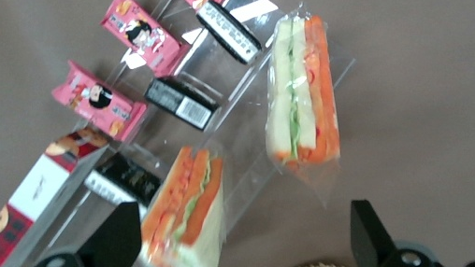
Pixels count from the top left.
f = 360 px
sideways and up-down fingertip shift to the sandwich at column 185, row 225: 5.9 centimeters to the left / 7.7 centimeters down
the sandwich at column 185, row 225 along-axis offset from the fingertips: 11.9 centimeters
